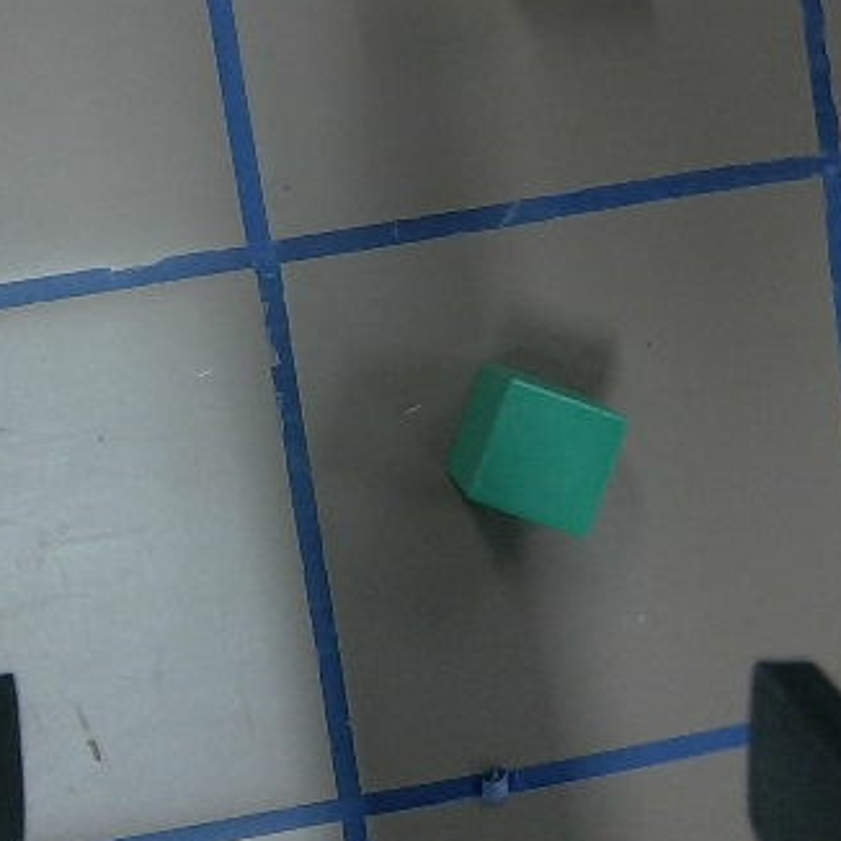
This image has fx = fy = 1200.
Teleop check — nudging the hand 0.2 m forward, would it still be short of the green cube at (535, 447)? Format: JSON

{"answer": true}

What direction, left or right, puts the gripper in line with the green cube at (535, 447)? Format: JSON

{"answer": "right"}

